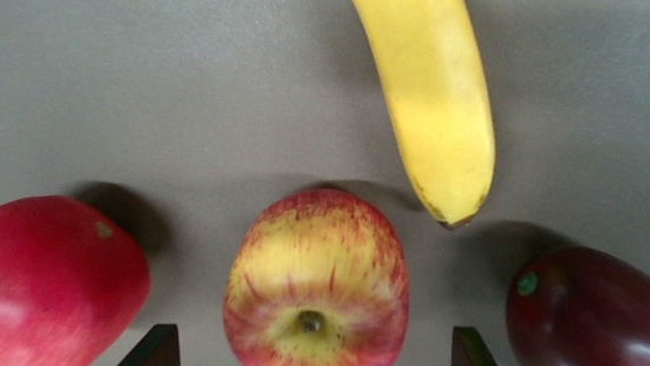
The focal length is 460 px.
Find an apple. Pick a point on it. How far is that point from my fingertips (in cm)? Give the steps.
Where the fingertips would meet: pixel (315, 351), depth ≈ 16.4 cm
Apple: pixel (318, 287), depth ≈ 14.9 cm
Forward = object depth − fingertip depth = 14.9 − 16.4 = -1.5 cm
Right of the fingertips ≈ 0.2 cm
Down from the fingertips ≈ -2.6 cm
Total distance = √(forward² + right² + down²) = √((-1.5)² + 0.2² + (-2.6)²) = 3.0 cm
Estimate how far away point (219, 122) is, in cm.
20.3
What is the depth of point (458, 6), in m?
0.149
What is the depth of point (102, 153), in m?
0.211
